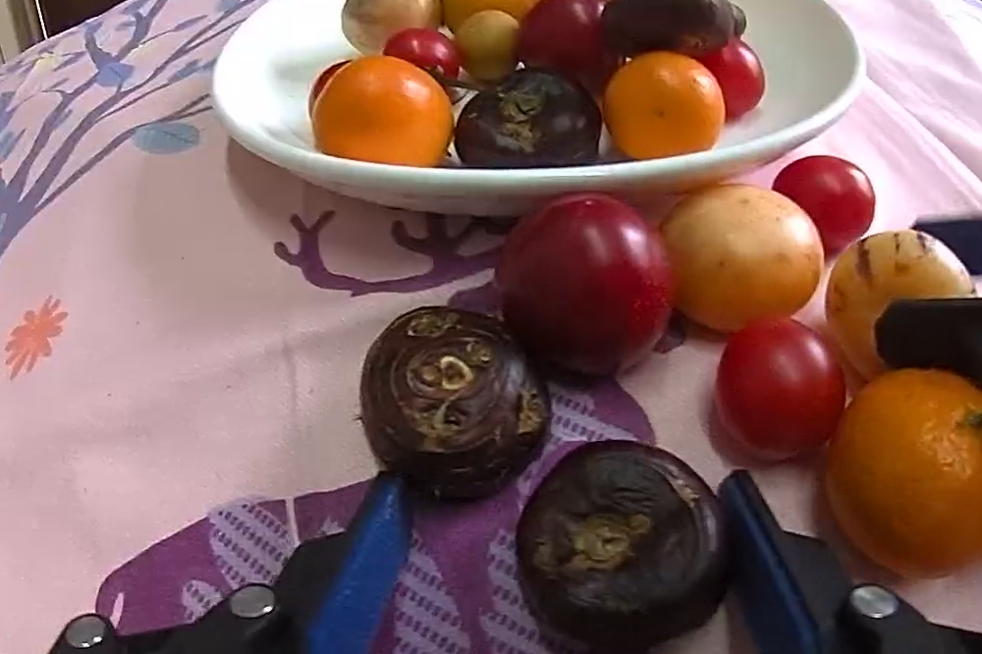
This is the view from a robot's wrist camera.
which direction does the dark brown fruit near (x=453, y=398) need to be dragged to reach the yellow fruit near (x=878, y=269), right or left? right
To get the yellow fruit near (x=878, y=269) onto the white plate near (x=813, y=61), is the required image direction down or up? up
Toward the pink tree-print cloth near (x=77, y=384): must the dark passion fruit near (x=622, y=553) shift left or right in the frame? left
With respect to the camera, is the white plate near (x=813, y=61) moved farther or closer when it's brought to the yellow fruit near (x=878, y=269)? closer
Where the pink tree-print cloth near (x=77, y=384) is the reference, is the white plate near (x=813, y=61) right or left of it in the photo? right
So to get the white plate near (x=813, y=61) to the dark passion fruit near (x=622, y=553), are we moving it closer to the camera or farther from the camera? closer
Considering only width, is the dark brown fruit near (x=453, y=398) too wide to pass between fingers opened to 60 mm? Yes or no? no
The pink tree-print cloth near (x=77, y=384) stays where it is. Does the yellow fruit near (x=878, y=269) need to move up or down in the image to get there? down
